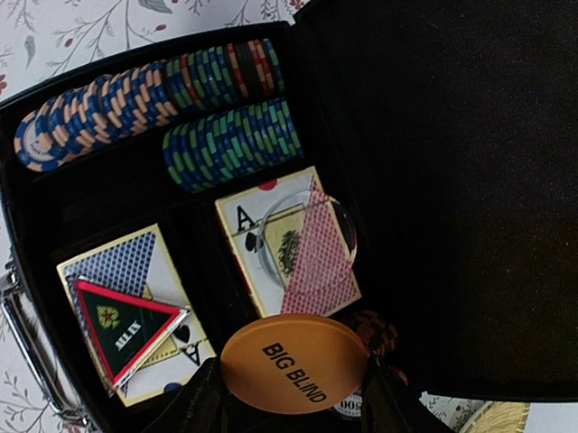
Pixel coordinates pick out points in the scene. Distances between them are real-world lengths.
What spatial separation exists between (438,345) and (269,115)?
18.2 cm

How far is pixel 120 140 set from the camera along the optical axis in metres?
0.152

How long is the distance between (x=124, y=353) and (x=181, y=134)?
0.121m

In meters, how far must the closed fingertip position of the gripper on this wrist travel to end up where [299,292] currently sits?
0.081

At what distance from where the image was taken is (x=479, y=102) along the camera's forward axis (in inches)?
5.02

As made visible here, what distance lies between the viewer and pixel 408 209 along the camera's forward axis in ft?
0.569

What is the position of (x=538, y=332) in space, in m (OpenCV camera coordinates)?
(0.141, 0.067, 0.127)

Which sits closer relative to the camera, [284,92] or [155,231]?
[155,231]

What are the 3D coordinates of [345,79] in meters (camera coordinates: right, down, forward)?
(0.035, -0.085, 0.181)

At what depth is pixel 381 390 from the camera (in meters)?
0.071

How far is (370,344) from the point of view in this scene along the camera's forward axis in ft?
0.562

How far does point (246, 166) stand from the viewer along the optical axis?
6.49 inches

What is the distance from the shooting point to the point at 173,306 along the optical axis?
0.494 ft

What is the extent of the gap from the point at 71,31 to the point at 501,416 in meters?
0.587

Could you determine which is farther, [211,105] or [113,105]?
[211,105]

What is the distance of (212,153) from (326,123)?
2.77 inches

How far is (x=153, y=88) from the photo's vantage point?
14.3 cm

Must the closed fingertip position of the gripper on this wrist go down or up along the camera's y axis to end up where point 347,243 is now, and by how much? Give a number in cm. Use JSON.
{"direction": "up", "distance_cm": 3.5}

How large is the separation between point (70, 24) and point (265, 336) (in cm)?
25.0

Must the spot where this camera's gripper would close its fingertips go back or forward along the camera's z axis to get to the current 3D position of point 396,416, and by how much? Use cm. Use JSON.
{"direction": "back", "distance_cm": 3.4}

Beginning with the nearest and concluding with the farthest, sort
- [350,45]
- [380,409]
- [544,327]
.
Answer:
[380,409] → [544,327] → [350,45]

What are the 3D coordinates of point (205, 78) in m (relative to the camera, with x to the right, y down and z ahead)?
(-0.047, -0.075, 0.153)

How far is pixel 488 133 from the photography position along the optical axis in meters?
0.128

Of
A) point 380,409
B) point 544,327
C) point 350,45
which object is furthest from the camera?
point 350,45

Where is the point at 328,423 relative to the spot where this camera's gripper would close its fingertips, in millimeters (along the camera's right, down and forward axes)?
(26, 101, 95)

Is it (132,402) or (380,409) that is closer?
(380,409)

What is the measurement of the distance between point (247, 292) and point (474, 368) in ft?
0.532
